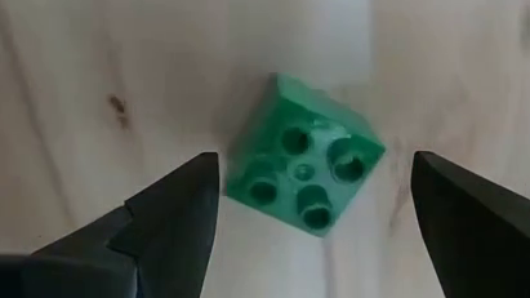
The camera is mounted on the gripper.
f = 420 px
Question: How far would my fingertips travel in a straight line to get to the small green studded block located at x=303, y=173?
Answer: 3 millimeters, roughly.

